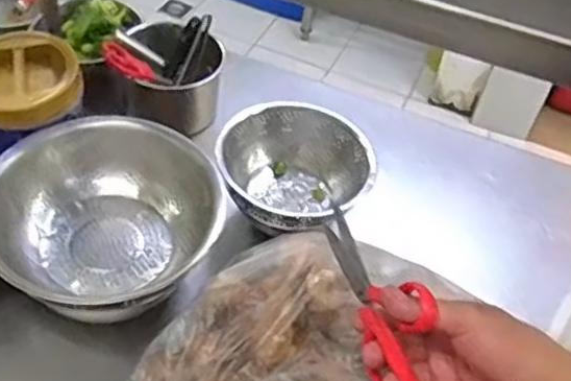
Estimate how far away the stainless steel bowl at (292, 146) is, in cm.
90.2
